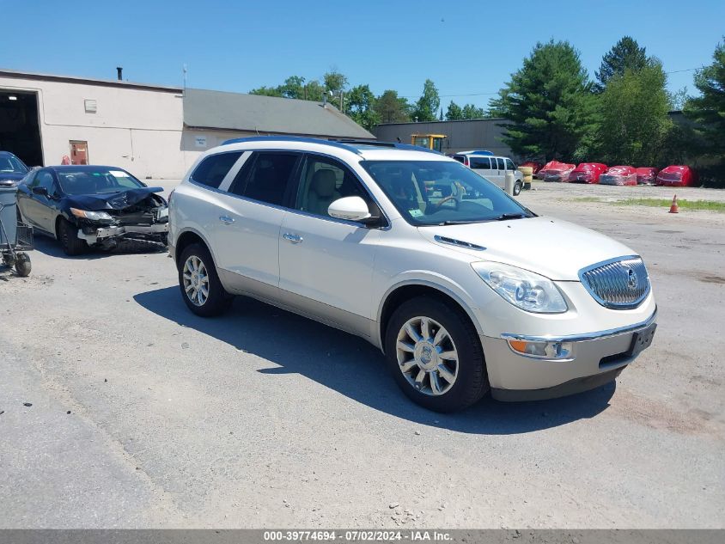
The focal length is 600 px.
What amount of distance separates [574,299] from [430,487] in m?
1.51

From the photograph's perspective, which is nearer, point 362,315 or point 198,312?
point 362,315

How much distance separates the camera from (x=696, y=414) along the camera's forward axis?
4326 mm

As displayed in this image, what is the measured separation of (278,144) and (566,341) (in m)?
3.33

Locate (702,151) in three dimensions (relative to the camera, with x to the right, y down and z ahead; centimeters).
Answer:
(2624, -929, 4655)

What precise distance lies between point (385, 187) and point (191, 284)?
113 inches

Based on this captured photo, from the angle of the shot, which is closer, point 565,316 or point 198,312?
point 565,316

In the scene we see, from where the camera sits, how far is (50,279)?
8.55m

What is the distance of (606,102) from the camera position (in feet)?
178

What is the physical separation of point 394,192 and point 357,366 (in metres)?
1.54

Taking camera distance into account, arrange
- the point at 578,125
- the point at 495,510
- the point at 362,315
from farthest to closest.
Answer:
the point at 578,125 > the point at 362,315 > the point at 495,510

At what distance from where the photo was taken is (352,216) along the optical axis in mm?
4555

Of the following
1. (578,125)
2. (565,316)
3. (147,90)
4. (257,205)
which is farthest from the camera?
(578,125)

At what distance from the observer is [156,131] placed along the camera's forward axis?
39.6 meters

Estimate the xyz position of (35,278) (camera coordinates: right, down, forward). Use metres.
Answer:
(-4.68, 0.09, 8.63)

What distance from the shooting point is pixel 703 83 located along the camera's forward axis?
4586cm

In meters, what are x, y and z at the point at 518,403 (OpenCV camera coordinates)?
(1.17, 0.99, 4.53)

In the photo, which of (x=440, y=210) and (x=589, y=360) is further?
(x=440, y=210)

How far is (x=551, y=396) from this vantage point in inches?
157

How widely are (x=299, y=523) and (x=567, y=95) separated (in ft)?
180

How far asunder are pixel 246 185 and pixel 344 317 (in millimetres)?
1916

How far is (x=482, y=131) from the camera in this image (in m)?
61.0

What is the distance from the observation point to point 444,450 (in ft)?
12.4
